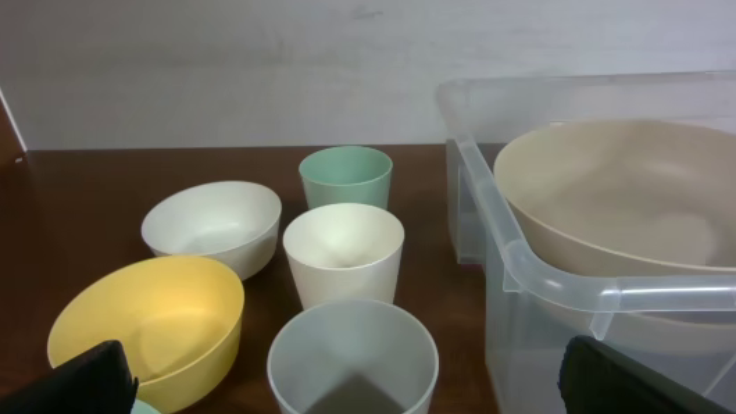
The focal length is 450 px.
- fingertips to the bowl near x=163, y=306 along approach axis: 8.0 inches
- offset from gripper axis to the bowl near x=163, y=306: left 5.7 inches, then down 5.9 inches
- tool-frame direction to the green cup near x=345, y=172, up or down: down
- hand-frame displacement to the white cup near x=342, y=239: left 0.3 inches, then down 3.8 inches, then forward 8.5 inches
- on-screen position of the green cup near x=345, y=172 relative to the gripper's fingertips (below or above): above
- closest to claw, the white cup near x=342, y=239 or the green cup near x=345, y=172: the white cup
